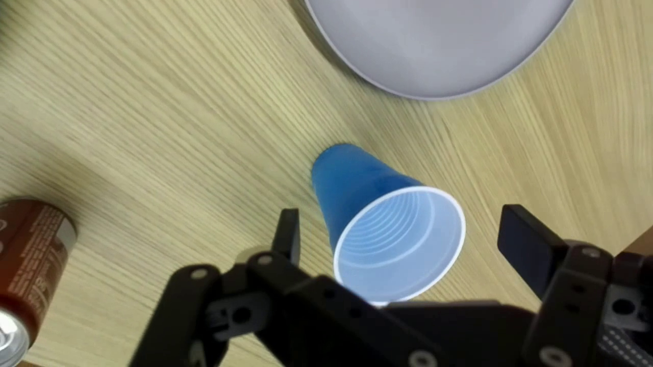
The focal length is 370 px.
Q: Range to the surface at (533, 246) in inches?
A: About 5.2 in.
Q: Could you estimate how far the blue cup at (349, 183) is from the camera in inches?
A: About 10.0 in.
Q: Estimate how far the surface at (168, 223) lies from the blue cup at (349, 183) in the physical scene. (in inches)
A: About 6.2 in.
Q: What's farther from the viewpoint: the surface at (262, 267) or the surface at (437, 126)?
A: The surface at (437, 126).
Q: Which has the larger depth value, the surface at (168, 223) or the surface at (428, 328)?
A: The surface at (168, 223).
